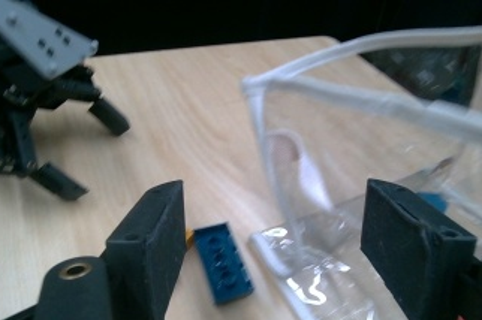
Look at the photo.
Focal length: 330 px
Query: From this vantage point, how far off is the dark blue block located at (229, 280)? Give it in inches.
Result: About 9.8 in.
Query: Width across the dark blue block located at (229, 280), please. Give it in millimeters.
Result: About 30 mm.
